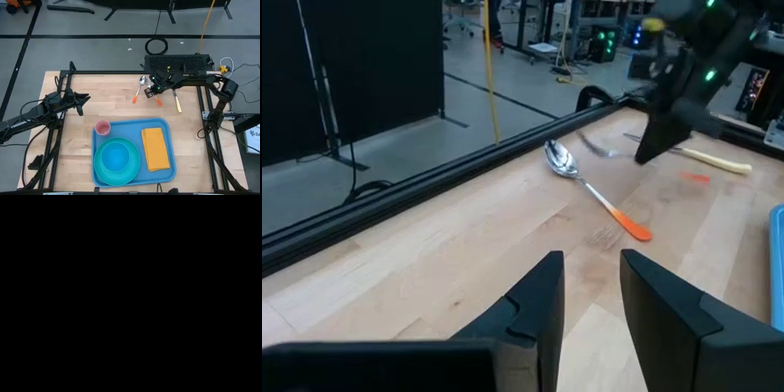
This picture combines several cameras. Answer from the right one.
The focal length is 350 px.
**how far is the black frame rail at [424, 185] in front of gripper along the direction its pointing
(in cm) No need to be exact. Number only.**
28

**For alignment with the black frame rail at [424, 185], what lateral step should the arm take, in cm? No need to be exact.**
left 16

